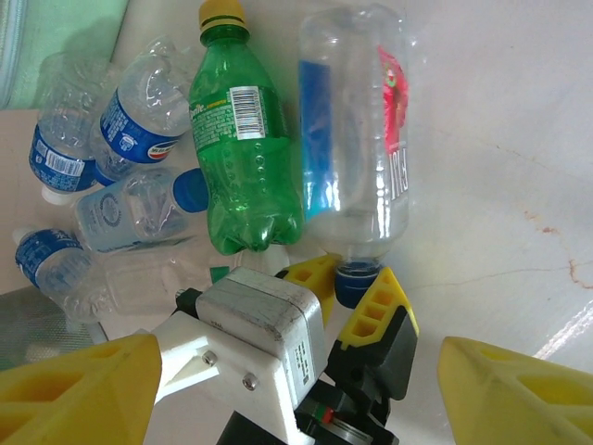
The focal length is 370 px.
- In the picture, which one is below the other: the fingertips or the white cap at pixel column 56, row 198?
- the fingertips
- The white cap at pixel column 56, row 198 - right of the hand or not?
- no
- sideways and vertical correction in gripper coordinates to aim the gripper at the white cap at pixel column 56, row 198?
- left: 0.253 metres, down: 0.075 metres
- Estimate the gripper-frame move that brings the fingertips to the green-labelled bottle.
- left: 0.033 metres, up: 0.018 metres, forward: 0.142 metres
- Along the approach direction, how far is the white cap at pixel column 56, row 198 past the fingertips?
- 0.277 metres
